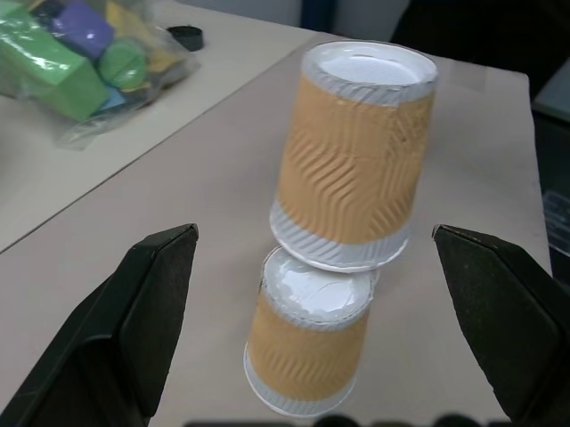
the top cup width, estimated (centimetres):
5.1
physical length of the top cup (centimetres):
9.3
